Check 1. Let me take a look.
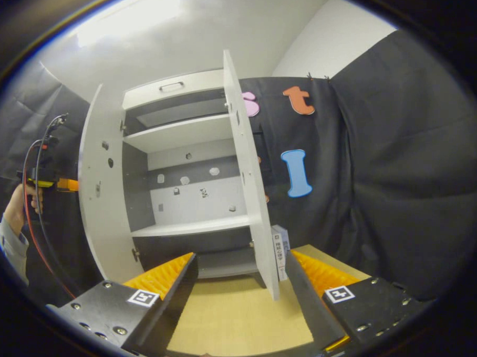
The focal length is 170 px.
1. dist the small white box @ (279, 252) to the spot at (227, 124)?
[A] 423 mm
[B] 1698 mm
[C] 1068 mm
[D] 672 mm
D
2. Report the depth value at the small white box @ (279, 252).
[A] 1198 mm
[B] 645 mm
B
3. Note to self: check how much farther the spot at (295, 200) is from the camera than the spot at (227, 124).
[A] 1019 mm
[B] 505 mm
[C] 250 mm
C
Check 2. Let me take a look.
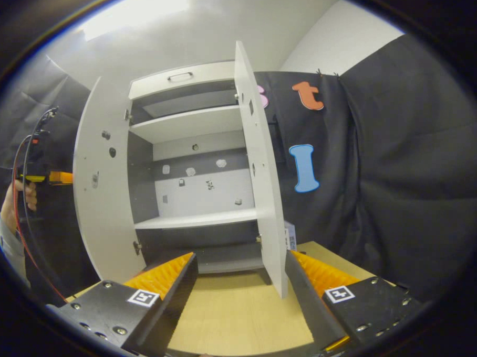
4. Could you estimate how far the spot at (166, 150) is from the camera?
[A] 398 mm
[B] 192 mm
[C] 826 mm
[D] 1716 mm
C
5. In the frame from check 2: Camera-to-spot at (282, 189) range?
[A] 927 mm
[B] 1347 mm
A
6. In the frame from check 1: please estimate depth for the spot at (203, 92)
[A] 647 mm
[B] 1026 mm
A
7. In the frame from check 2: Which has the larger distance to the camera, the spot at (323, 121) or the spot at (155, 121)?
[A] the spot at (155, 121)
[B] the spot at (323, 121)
B
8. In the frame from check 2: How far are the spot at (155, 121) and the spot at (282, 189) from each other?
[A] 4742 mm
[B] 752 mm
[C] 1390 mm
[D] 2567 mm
B
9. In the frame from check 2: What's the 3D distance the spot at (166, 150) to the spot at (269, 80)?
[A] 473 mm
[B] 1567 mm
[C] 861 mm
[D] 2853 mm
C
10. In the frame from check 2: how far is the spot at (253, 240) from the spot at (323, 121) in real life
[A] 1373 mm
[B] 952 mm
B
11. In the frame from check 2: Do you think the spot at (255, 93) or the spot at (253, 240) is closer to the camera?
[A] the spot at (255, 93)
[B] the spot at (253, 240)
A
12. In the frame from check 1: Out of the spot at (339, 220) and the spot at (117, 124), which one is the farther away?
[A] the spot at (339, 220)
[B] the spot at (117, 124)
A
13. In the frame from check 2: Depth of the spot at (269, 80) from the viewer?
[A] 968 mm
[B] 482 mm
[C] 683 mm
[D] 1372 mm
A
